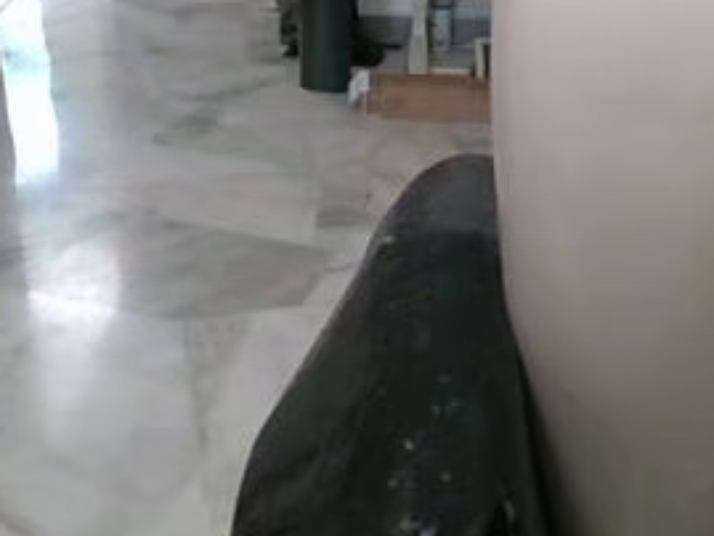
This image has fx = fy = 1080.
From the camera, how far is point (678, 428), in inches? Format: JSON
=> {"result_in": 2.4}
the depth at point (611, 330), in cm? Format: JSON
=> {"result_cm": 5.8}
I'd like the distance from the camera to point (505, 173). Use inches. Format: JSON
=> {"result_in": 2.4}
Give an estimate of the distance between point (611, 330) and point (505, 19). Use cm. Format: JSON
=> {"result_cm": 2.0}
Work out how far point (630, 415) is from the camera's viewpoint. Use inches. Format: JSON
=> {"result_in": 2.4}
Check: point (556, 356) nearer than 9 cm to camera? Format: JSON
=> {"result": true}
